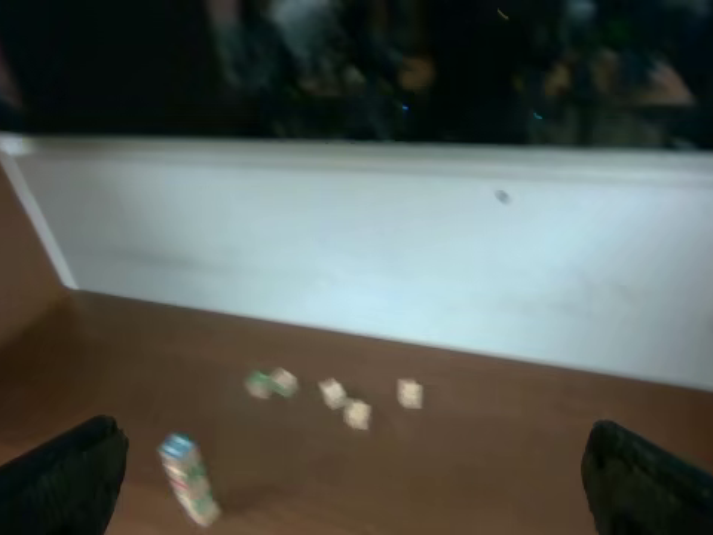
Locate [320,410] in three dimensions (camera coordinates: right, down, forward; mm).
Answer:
(-64, 251, 843)

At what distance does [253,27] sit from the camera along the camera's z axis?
2.432 feet

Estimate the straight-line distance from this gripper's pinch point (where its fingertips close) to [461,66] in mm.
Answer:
680

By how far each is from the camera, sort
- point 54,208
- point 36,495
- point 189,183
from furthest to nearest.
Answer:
1. point 54,208
2. point 189,183
3. point 36,495

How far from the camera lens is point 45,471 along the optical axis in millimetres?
71

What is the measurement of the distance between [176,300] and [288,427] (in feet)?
1.60

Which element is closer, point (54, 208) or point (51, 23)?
point (51, 23)

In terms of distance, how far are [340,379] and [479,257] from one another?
33.9 centimetres

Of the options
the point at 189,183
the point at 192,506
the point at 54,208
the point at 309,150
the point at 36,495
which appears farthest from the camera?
the point at 54,208

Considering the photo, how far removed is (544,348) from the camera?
34.92 inches

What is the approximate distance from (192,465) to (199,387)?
0.30 m

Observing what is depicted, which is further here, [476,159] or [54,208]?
[54,208]

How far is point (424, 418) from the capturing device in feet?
2.68

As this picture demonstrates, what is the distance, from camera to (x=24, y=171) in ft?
3.46

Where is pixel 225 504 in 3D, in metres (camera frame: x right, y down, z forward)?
(-0.194, 0.349, 0.705)

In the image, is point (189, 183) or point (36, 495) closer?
point (36, 495)

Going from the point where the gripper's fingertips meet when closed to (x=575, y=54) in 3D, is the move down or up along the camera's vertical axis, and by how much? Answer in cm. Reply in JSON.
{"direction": "up", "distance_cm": 31.3}

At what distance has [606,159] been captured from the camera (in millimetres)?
681

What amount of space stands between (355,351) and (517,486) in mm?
387

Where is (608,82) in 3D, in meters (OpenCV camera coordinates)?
(0.331, -0.243, 0.632)

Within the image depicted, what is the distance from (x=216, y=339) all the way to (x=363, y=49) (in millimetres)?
651

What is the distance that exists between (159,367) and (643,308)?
2.921 ft

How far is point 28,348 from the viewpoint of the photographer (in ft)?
3.41

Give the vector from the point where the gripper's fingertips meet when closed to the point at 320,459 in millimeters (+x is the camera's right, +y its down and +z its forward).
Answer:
(-56, 270, 666)

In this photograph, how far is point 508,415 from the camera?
81.2cm

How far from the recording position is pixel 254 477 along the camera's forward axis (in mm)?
740

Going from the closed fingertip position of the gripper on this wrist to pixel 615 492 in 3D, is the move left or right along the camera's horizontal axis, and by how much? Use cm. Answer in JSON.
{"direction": "right", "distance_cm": 4.7}
